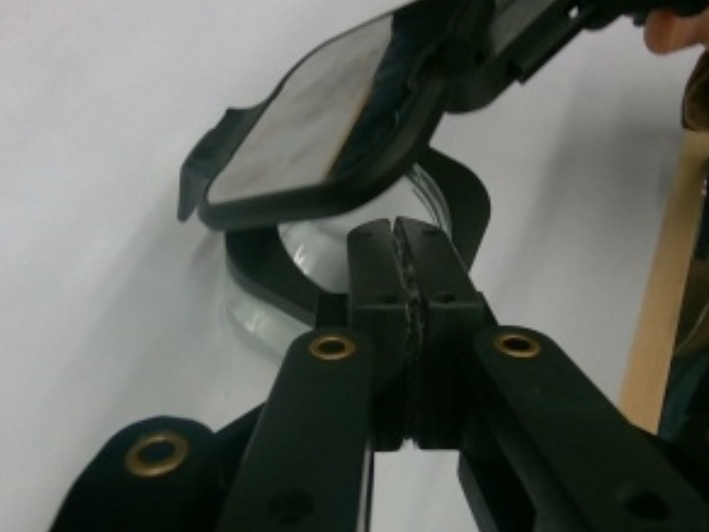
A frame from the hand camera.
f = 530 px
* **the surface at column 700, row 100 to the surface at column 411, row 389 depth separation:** 15.4 cm.
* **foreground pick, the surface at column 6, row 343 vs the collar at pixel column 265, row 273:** The collar at pixel column 265, row 273.
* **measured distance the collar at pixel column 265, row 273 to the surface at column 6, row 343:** 12.6 cm.
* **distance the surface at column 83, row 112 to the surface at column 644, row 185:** 31.0 cm.
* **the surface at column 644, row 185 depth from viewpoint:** 31.4 cm.
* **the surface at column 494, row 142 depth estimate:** 30.2 cm.
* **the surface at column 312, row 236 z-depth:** 25.0 cm.
